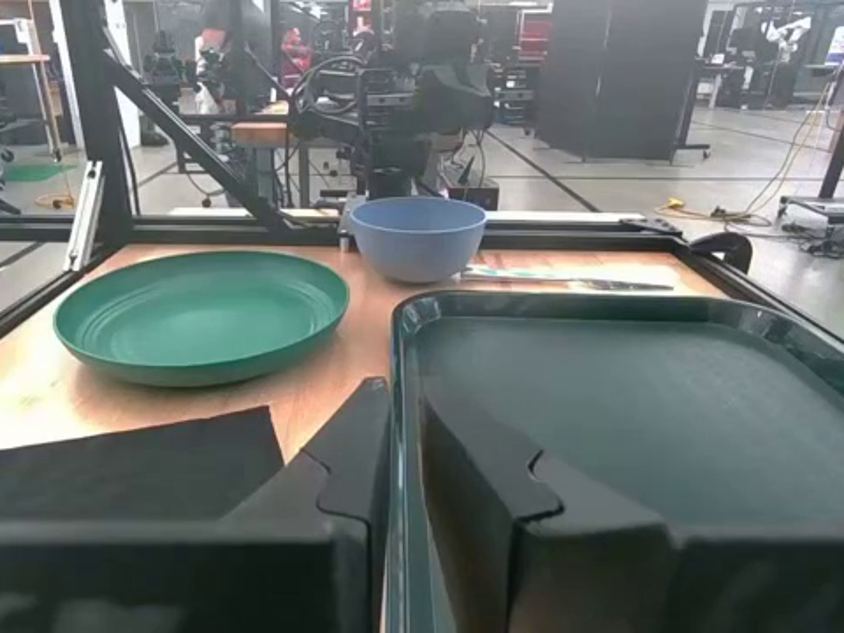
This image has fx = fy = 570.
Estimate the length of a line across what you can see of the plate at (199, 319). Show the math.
True span: about 23.5 cm
Edge pixels: (57, 332), (346, 306)
Span in the image = sqrt((346 - 57)^2 + (332 - 306)^2) = 290 px
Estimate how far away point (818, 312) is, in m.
2.605
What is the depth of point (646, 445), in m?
0.363
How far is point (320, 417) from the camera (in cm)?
39.6
